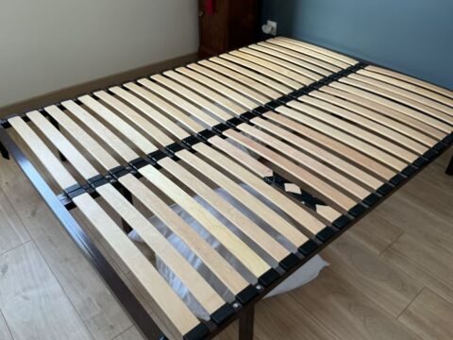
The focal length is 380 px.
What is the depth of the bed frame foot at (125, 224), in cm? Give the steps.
Opposite edges: (124, 186), (128, 233)
Real size ≈ 18.3 cm
Size in pixels = √((128 − 124)² + (233 − 186)²) = 47 px
Depth = focal length × real size / size in pixels = 380 × 18.3 / 47 = 148.0 cm
